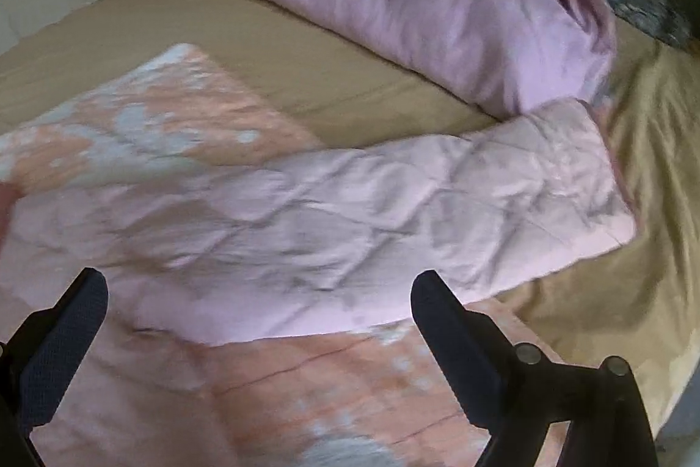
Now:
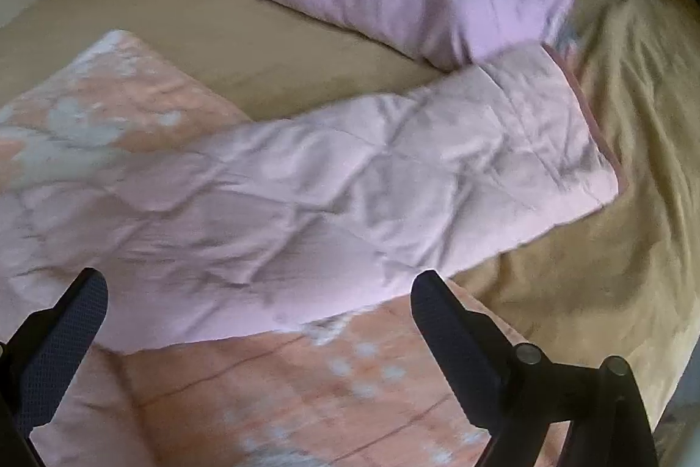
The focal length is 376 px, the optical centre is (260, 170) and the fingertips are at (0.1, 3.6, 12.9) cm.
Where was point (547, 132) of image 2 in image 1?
[579, 180]
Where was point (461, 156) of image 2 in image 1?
[509, 195]
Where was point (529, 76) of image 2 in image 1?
[568, 129]
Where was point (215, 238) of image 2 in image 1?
[302, 248]
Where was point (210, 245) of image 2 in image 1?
[298, 254]
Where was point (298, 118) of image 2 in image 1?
[372, 149]
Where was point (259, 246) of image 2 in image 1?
[341, 258]
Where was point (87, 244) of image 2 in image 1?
[175, 244]
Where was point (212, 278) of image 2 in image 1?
[301, 282]
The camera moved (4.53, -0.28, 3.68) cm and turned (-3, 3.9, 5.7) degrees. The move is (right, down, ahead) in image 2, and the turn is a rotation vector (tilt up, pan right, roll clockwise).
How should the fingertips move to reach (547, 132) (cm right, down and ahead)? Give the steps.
Same point in image 1: (579, 180)
Lens distortion: too large to triangulate
Depth ≈ 21.5 cm
Right of the camera ≈ 21.0 cm
Down from the camera ≈ -2.8 cm
Offset = (right, down, depth) − fingertips = (21.0, -2.8, 21.5) − (0.1, 3.6, 12.9) = (20.9, -6.4, 8.6) cm
Between the fingers? no
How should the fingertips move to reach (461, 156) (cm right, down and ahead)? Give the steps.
Same point in image 1: (509, 195)
Lens distortion: too large to triangulate
Depth ≈ 22.8 cm
Right of the camera ≈ 13.6 cm
Down from the camera ≈ -0.9 cm
Offset = (right, down, depth) − fingertips = (13.6, -0.9, 22.8) − (0.1, 3.6, 12.9) = (13.5, -4.5, 9.9) cm
Between the fingers? no
